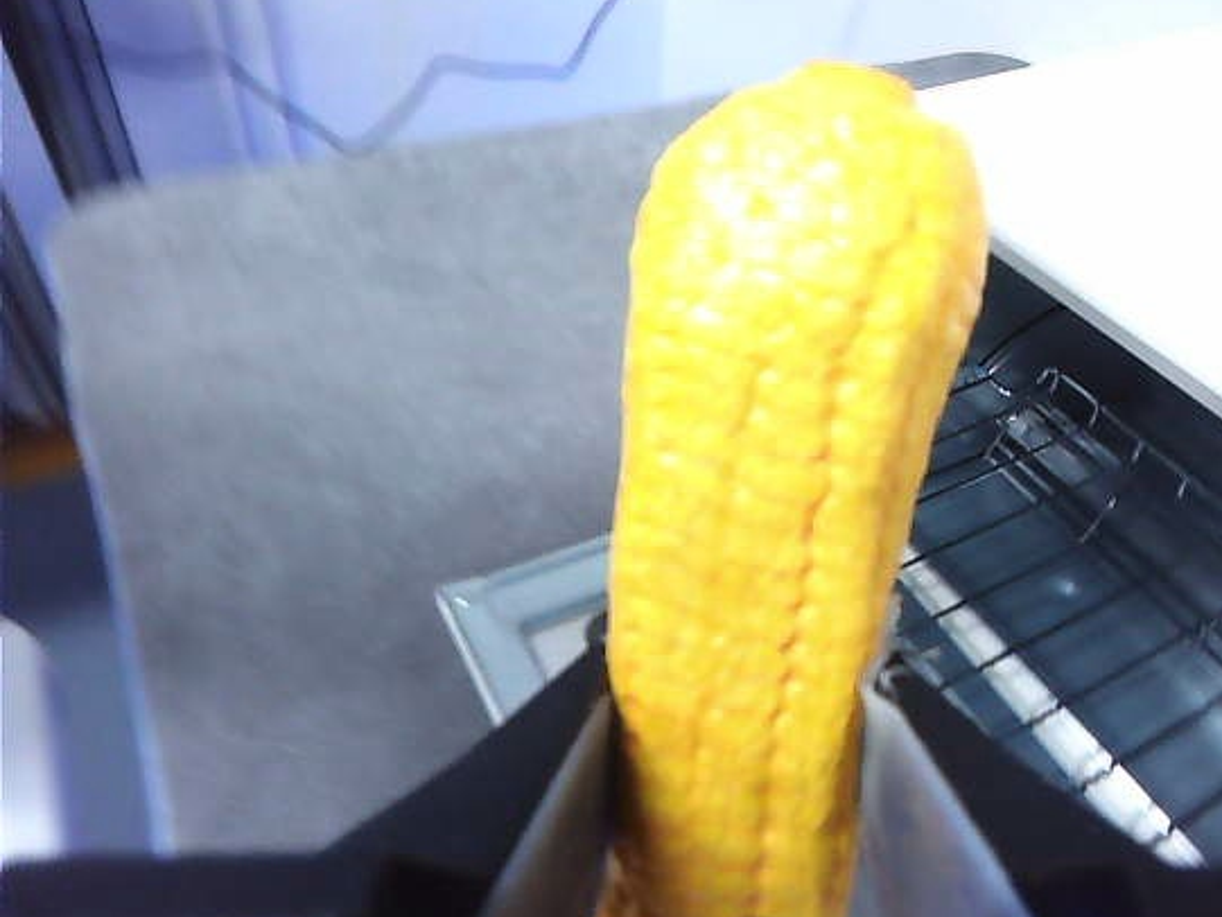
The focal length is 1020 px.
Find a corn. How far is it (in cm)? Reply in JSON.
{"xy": [809, 247], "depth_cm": 9.4}
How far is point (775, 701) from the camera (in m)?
0.106
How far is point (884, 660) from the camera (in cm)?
11.4
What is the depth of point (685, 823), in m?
0.111
